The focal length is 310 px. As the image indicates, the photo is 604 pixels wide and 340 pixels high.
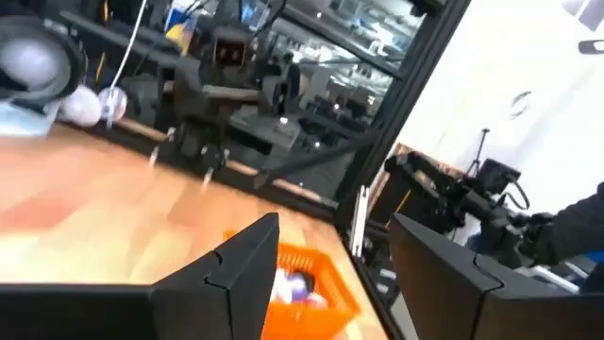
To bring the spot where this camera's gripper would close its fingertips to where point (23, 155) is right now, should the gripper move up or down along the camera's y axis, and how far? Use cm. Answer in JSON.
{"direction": "up", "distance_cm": 4.4}

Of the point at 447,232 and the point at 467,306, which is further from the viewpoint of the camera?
the point at 447,232

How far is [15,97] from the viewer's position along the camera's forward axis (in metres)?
0.421

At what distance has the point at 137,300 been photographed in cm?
3.5

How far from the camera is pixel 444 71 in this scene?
2.473 metres

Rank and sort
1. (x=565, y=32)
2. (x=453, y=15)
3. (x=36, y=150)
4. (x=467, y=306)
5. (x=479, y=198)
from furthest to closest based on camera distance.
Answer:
(x=565, y=32) → (x=479, y=198) → (x=453, y=15) → (x=36, y=150) → (x=467, y=306)

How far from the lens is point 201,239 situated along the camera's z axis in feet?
1.413

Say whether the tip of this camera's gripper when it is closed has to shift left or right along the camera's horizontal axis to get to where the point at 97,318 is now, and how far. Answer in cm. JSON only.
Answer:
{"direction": "left", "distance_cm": 3.5}

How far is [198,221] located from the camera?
18.50 inches

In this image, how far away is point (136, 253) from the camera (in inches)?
13.73

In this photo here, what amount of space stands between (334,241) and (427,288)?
1.869ft

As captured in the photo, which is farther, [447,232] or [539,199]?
[539,199]

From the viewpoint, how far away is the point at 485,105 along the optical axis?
2.550 meters

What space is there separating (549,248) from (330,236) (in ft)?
1.450

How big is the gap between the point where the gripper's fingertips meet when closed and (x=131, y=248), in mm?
328

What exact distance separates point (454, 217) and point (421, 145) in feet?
6.687

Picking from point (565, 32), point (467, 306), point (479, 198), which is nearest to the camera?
point (467, 306)

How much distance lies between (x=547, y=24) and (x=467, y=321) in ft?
10.219

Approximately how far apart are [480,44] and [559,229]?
229.8 centimetres

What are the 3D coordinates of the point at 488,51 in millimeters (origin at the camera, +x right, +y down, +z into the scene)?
(1470, -972, 2419)

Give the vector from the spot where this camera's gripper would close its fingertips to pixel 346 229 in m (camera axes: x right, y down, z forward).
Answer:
(0.086, 0.109, 0.590)

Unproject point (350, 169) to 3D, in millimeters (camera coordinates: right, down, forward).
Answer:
(104, -8, 697)

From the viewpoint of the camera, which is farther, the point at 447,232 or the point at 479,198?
the point at 447,232

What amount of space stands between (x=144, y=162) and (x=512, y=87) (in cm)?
288.1

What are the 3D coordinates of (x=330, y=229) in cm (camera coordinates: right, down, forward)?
(5.9, 12.6, 68.9)

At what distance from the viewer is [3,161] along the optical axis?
392mm

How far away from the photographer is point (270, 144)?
979mm
